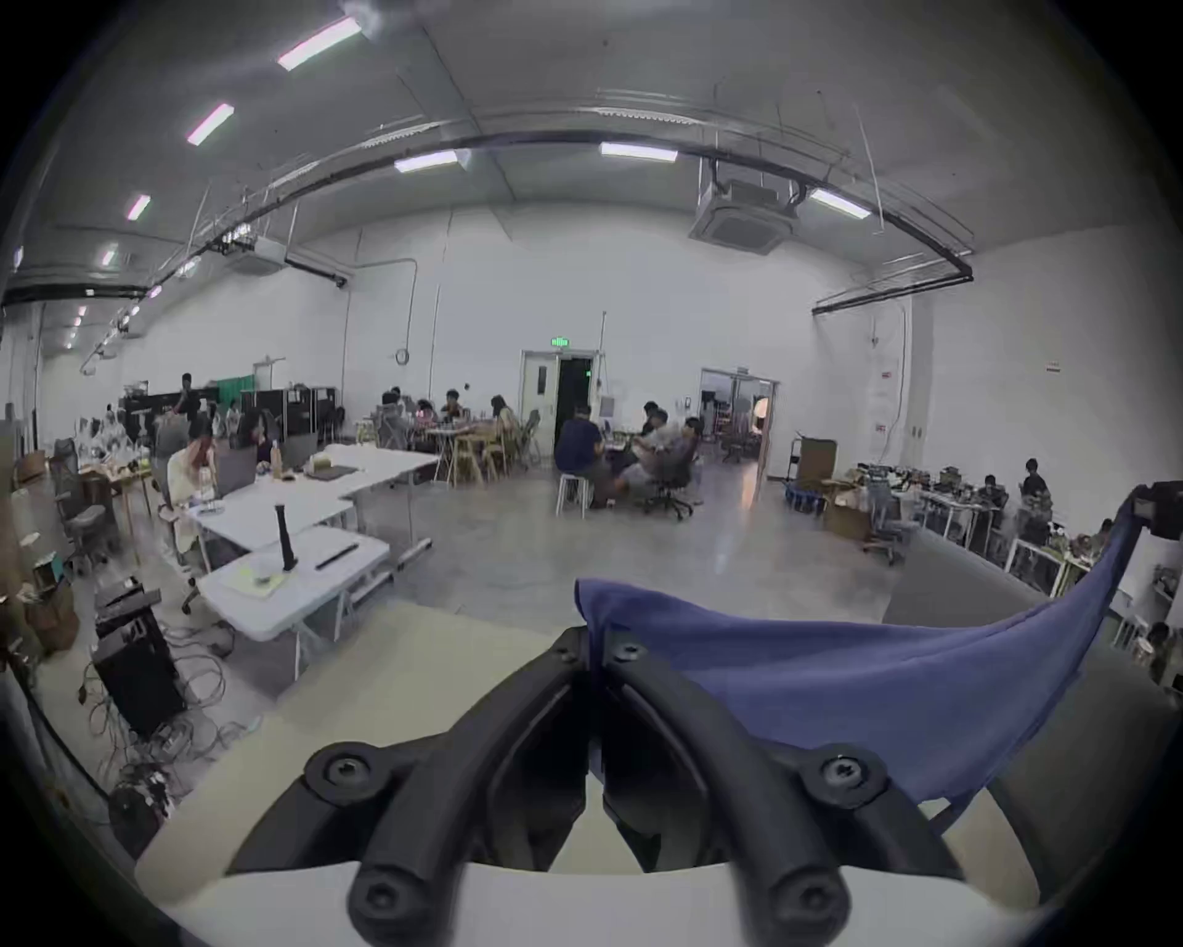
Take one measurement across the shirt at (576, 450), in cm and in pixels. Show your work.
Actual size ≈ 58.8 cm
Edges: (570, 472), (585, 418)
Size in pixels = √((585 - 570)² + (472 - 418)²) = 56 px
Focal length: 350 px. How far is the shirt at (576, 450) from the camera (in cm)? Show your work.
Depth = focal length × actual size / size in pixels = 350 × 58.8 / 56 = 367.5 cm
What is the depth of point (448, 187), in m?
4.854
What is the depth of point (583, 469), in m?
3.654
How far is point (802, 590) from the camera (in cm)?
255.0
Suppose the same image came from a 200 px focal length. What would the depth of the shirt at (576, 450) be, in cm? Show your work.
Depth = focal length × actual size / size in pixels = 200 × 58.8 / 56 = 210.0 cm
